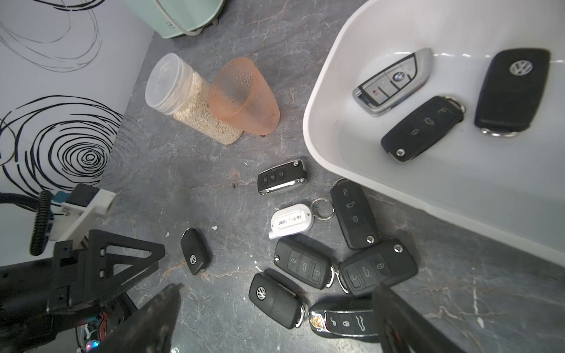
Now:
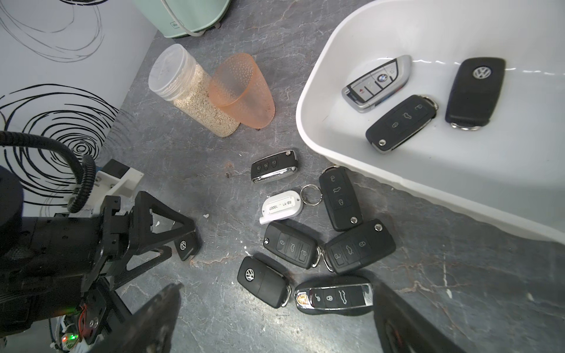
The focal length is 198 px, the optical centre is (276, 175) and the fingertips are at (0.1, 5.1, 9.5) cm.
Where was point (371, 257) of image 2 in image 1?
[390, 280]
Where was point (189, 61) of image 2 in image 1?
[185, 71]
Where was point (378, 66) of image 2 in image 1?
[394, 63]
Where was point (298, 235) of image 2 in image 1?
[310, 254]
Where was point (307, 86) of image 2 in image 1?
[315, 92]
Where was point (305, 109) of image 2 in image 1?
[313, 118]
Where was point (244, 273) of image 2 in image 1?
[256, 291]
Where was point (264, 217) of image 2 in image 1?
[273, 232]
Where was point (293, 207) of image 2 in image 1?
[304, 223]
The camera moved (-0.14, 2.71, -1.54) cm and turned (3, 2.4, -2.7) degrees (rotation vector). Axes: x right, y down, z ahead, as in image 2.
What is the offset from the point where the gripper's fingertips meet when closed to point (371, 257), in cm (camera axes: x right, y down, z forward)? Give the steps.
Match in image 1: (390, 280)
Lens distortion: small
Without the rotation = (390, 280) rotated by (-3, -2.4, 2.7) degrees = (377, 296)
Parallax in y = 296 - 257 = 39 px
Pixels from centre = 296 - 175 = 121 px
Depth = (focal length · move down - pixels from centre · move ahead) / parallax = (198 · 2.71 - 121 · (-1.54)) / 39 = (536.58 - (-186.34)) / 39 = 722.92 / 39 = 18.5 cm
Right of the camera ≈ 8.8 cm
Down from the camera ≈ 7.1 cm
From the fingertips = (right, down, depth) - fingertips = (8.8, 7.1, 18.5) - (0.1, 5.1, 9.5) = (8.7, 2.0, 9.0) cm
Would the fingertips close on that exact spot? no
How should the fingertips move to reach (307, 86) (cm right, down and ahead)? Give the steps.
Match in image 1: (315, 92)
Lens distortion: small
Without the rotation = (315, 92) rotated by (-3, -2.4, 2.7) degrees = (309, 106)
Parallax in y = 106 - 86 = 20 px
Pixels from centre = 106 - 175 = -69 px
Depth = (focal length · move down - pixels from centre · move ahead) / parallax = (198 · 2.71 - (-69) · (-1.54)) / 20 = (536.58 - 106.26) / 20 = 430.32 / 20 = 21.5 cm
Right of the camera ≈ 3.4 cm
Down from the camera ≈ -9.1 cm
From the fingertips = (right, down, depth) - fingertips = (3.4, -9.1, 21.5) - (0.1, 5.1, 9.5) = (3.3, -14.2, 12.0) cm
Would the fingertips close on that exact spot? no
